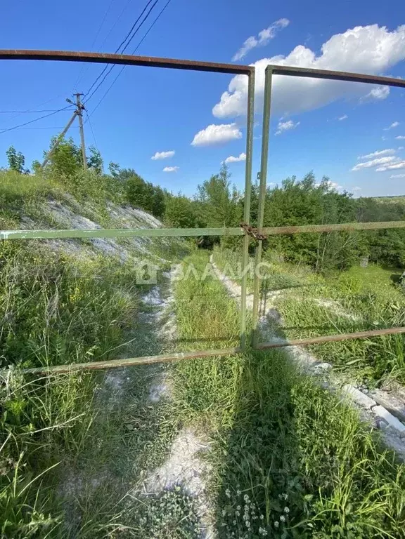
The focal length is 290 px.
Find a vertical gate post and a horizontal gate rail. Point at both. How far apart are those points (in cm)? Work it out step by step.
Vertical gate post: at (262, 196), depth ≈ 172.5 cm
Horizontal gate rail: at (131, 361), depth ≈ 176.1 cm
Difference in the image plane ≈ 127.8 cm
Depth difference = 176.1 − 172.5 = 3.6 cm
Straight-line distance = √(difference in the image plane² + depth difference²) = √(127.8² + 3.6²) = 127.9 cm
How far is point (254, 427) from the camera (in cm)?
181.3
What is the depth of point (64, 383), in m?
1.820
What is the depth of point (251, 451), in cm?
172.7
